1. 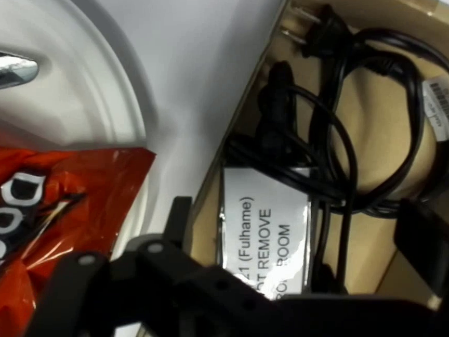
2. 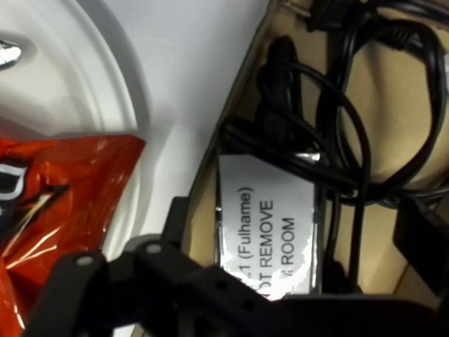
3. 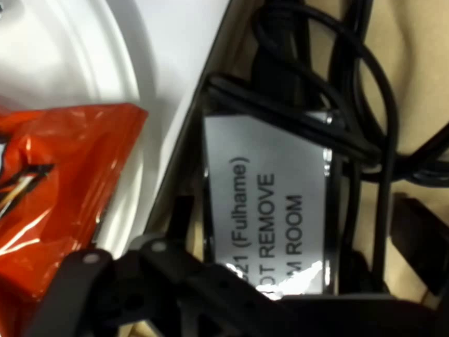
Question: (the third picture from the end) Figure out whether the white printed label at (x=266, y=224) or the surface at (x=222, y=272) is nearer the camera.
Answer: The surface at (x=222, y=272).

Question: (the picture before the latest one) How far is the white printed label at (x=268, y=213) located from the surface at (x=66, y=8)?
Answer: Approximately 131mm.

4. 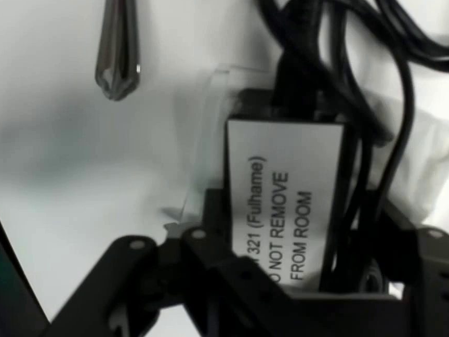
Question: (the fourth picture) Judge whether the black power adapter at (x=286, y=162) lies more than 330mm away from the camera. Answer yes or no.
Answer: No.

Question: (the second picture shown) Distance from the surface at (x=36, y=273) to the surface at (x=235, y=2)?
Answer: Approximately 158mm.

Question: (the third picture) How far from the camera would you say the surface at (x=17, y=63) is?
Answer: Approximately 168mm.

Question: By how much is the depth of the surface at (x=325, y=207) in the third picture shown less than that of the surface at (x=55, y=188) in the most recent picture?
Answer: 56mm.

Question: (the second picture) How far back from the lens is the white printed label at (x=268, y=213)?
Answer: Approximately 165mm.

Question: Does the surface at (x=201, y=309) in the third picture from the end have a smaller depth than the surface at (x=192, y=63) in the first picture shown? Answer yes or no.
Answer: Yes.

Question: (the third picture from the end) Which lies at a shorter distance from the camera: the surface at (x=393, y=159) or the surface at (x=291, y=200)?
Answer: The surface at (x=291, y=200).

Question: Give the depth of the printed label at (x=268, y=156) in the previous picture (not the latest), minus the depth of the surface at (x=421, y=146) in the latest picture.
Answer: -33mm.

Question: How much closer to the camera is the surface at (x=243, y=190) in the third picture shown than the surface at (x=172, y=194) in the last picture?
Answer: 50mm.

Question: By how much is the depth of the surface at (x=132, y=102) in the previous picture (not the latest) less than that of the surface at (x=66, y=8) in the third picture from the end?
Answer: 24mm.

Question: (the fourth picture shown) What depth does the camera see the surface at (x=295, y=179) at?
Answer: Approximately 147mm.

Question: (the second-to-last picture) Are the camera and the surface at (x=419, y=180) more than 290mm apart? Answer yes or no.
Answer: No.

